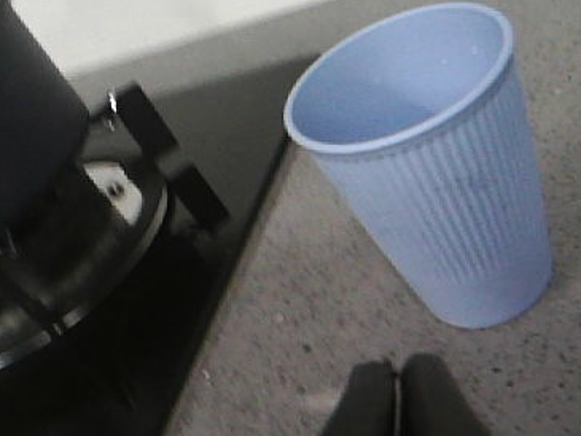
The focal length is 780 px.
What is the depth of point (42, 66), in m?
0.39
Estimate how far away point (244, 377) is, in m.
0.33
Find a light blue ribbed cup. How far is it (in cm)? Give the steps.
Position in the image: (381, 109)
Opposite edges: (387, 19), (445, 320)
Span in the image = √((445 - 387)² + (320 - 19)²) = 307 px
Actual span ≈ 11.8 cm
Depth = focal length × actual span / span in the image = 780 × 11.8 / 307 = 30.0 cm
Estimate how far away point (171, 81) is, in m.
0.60
